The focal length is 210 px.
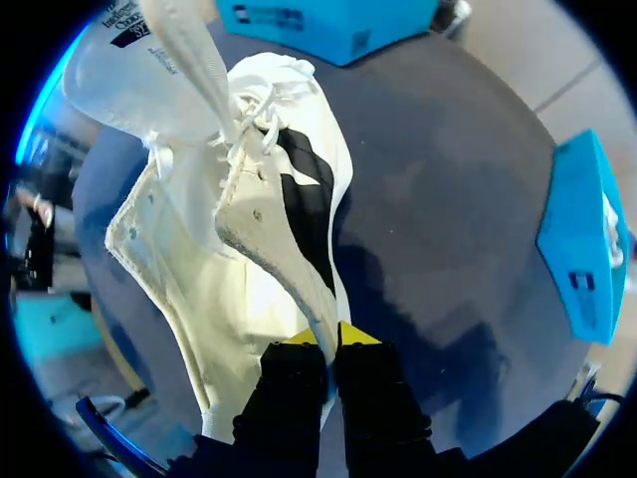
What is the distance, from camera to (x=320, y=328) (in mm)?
91

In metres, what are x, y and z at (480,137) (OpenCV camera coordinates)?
(0.221, -0.161, 0.226)

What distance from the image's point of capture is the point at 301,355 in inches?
3.22

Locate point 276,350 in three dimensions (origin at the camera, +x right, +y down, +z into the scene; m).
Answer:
(-0.025, 0.047, 0.084)

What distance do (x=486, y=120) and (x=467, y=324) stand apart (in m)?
0.314

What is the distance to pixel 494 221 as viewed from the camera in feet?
0.713

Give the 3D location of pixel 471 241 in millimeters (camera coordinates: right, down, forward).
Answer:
(169, -4, 216)

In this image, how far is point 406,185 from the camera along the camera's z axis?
0.221m

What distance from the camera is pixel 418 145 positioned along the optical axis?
22.4cm

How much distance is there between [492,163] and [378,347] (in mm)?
301

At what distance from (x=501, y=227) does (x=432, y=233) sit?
117mm

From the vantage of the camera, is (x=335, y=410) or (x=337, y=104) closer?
(x=335, y=410)

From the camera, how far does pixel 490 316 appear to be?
0.209m

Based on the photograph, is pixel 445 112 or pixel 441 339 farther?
pixel 445 112

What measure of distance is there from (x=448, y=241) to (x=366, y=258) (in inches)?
3.92

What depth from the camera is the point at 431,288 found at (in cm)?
21.3

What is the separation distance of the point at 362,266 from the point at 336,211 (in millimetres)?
63

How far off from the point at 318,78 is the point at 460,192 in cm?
25.2

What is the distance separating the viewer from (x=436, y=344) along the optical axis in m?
0.208

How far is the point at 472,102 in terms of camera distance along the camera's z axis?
231 mm

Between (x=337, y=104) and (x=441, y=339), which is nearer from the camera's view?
(x=441, y=339)
